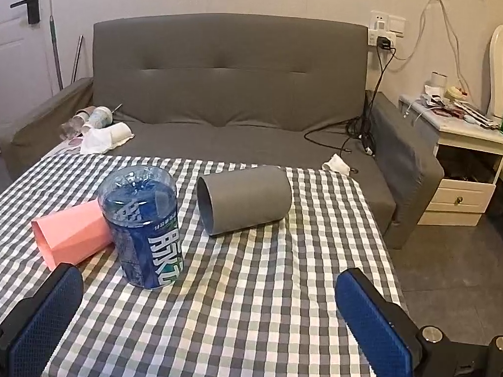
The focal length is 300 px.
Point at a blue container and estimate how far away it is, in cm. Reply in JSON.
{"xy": [144, 225], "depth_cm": 24.5}
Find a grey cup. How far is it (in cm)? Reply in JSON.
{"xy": [243, 206], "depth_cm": 33.2}
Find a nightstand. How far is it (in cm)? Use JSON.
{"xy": [462, 154], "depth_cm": 99.7}
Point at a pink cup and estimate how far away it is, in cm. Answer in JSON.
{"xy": [73, 235], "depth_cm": 28.5}
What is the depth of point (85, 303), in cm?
26.7
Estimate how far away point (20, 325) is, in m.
0.066
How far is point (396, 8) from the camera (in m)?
0.959
